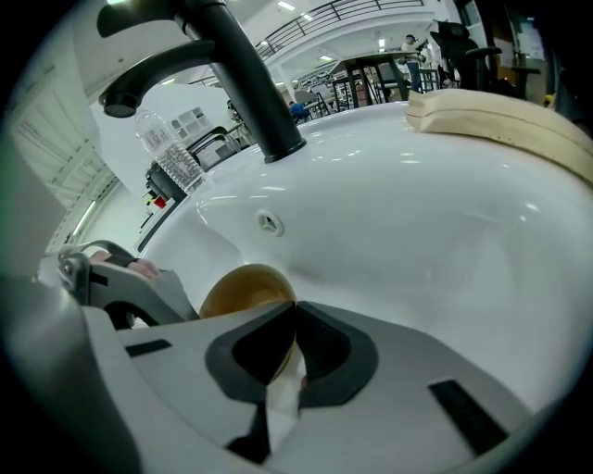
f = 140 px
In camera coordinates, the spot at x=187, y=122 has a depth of 2424 millimetres.
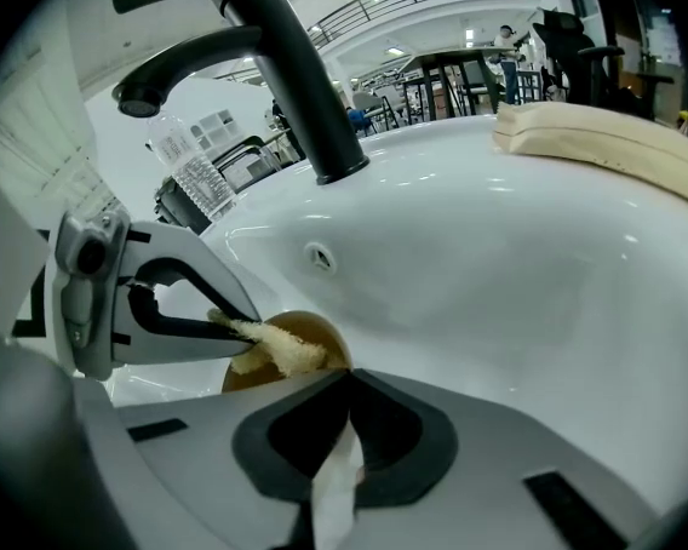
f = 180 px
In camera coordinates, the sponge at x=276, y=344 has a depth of 118 millimetres.
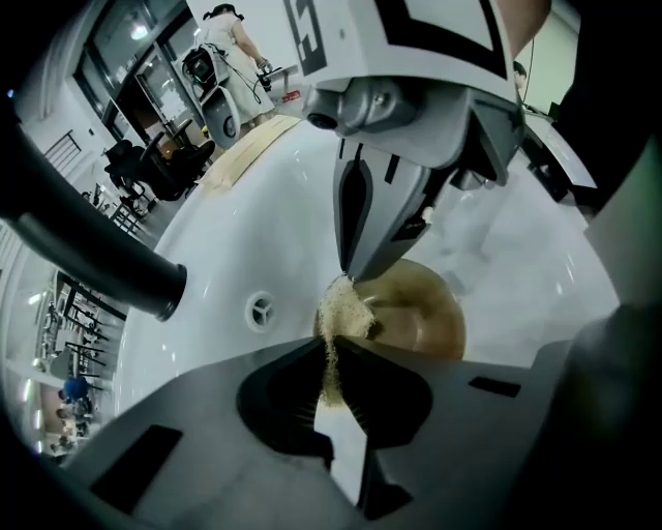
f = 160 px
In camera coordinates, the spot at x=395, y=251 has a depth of 91 millimetres.
